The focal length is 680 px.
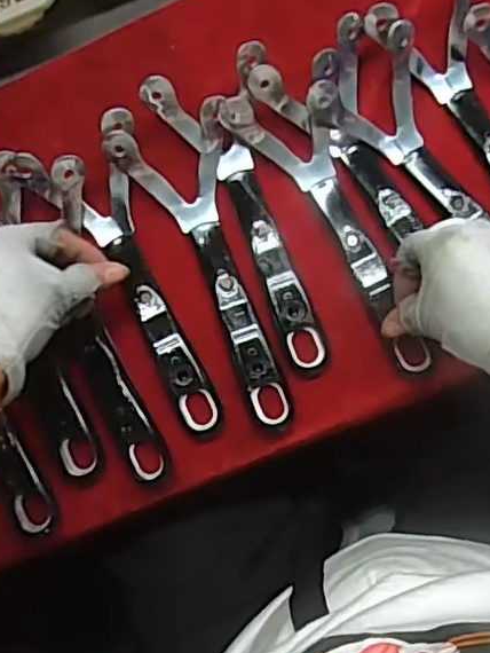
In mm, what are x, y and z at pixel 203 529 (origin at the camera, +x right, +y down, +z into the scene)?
(-32, 155, 519)

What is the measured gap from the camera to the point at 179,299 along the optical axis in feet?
1.54

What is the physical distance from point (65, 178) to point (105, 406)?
0.15 meters

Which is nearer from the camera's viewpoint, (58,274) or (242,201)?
(58,274)

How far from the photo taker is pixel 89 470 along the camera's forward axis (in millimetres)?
456

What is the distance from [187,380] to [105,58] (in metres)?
0.24

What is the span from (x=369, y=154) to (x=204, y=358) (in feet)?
0.60

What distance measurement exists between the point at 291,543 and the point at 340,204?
27.7 centimetres

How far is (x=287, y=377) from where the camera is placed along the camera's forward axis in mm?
464

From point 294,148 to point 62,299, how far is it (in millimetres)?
200

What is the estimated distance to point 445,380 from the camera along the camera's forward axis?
0.47 metres

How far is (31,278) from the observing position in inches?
14.82

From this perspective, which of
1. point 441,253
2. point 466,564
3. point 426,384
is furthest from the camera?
point 426,384

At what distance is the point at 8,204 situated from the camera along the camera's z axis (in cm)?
47.1

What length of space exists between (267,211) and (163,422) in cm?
16.2

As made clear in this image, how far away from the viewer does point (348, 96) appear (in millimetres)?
481

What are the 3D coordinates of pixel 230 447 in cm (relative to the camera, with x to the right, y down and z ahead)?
(-1.0, 8.3, 46.5)

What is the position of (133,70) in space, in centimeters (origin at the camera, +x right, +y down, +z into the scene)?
(-8.2, -18.7, 49.7)

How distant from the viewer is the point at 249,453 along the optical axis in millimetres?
468

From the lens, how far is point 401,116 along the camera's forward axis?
1.584ft

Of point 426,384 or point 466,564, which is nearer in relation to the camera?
point 466,564

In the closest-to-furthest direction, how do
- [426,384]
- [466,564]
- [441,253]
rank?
[441,253] → [466,564] → [426,384]

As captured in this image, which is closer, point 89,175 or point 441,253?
point 441,253
